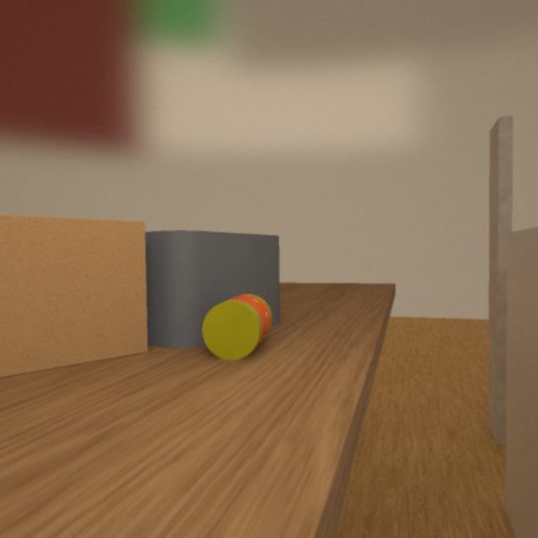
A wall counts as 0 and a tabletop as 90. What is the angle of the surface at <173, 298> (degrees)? 0
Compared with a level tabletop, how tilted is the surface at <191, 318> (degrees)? 90
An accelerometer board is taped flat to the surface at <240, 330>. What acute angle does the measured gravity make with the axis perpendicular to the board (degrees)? 90
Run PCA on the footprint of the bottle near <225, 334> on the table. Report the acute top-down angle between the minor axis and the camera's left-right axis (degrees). 9
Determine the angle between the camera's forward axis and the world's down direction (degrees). 88
